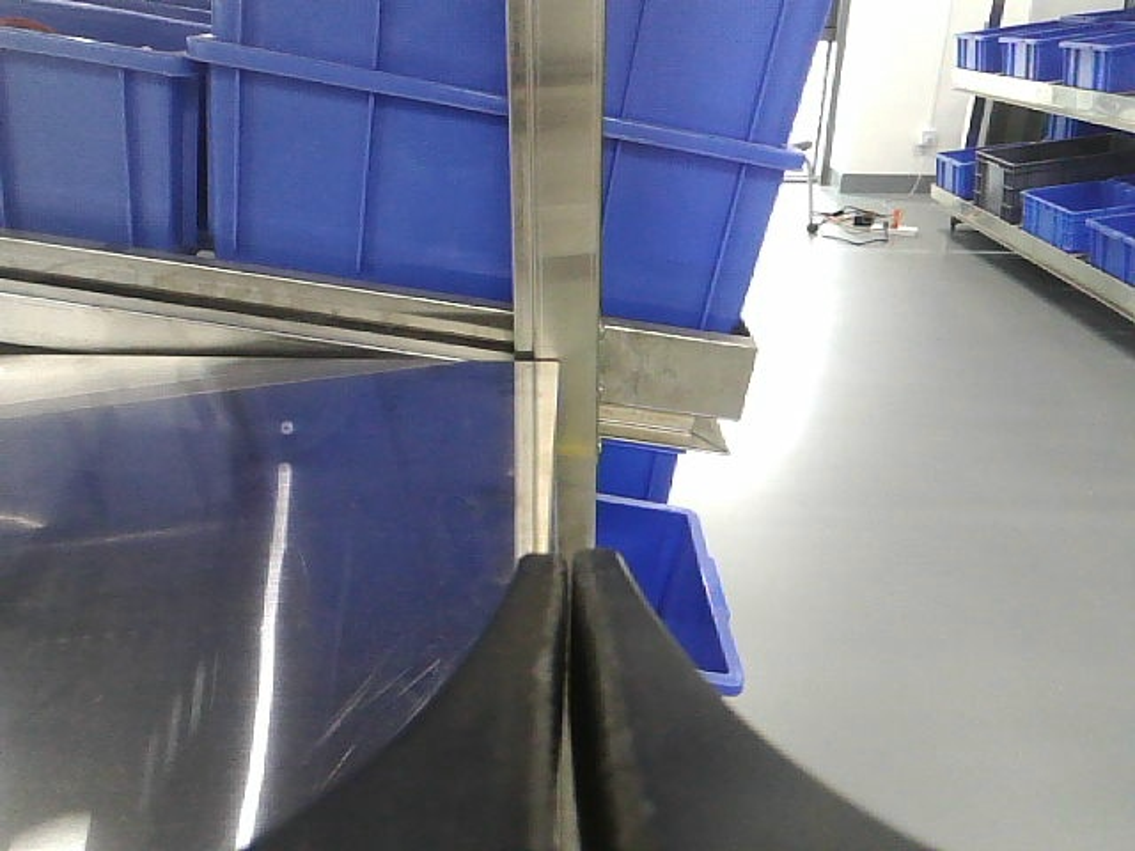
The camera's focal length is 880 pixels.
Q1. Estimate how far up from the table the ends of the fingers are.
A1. approx. 15.8 centimeters

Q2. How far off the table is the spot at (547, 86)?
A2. approx. 19.5 centimeters

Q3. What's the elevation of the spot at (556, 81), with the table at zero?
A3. approx. 19.8 centimeters

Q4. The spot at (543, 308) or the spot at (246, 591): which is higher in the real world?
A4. the spot at (543, 308)

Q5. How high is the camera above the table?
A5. approx. 23.2 centimeters

